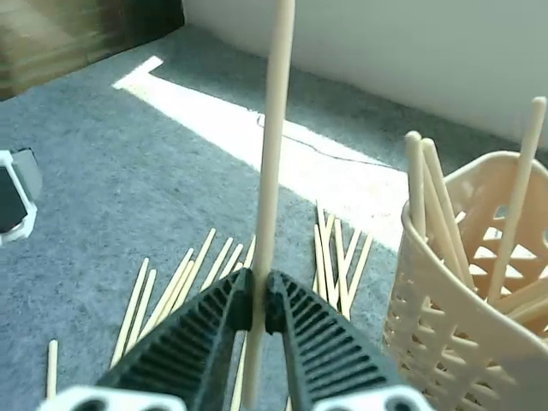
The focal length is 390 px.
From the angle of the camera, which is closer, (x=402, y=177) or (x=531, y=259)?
(x=531, y=259)

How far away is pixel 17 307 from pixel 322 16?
49.2 cm

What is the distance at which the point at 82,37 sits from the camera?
0.65 m

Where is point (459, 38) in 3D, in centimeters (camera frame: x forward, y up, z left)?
(43.7, 18.9, -19.7)

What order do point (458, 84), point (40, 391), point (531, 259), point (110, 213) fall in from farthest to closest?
point (458, 84), point (110, 213), point (40, 391), point (531, 259)

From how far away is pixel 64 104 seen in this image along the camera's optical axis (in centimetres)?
53.9

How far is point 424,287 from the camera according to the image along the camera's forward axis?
0.511 ft

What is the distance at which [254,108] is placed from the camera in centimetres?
52.2

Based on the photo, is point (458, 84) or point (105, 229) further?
point (458, 84)

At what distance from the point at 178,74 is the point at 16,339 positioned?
1.407ft

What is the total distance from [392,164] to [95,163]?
338 millimetres

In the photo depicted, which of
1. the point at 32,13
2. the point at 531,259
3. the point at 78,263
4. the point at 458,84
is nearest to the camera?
the point at 531,259

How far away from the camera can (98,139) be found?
1.566 feet

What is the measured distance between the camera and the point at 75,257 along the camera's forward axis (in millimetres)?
349

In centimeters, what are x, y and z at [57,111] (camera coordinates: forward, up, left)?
(52.4, 12.7, 30.6)

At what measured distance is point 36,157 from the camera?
454 mm

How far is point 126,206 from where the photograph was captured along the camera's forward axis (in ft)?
1.29

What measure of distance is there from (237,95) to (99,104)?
19.0 cm

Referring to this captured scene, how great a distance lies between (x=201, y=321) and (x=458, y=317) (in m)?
0.10

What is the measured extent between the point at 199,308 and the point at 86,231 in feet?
1.02

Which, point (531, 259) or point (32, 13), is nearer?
point (531, 259)

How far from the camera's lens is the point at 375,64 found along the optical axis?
0.53 m

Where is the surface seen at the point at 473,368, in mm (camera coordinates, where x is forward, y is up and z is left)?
(155, -65, -76)
